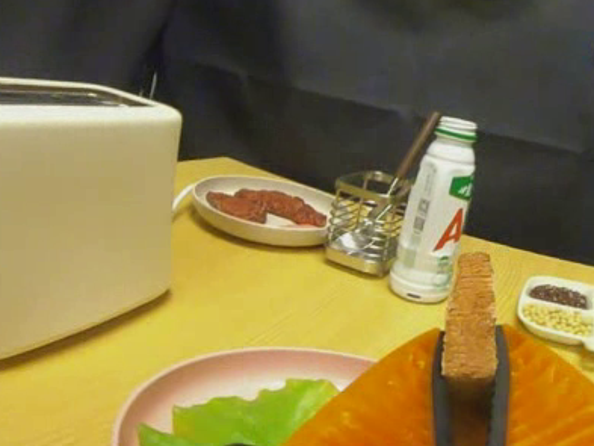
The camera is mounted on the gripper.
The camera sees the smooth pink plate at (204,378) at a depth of 29.6 cm.
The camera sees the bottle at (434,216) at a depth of 45.7 cm.
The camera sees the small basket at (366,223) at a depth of 54.2 cm.
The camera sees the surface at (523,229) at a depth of 74.6 cm.
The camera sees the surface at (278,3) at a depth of 84.4 cm.
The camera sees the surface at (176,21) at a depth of 96.4 cm.
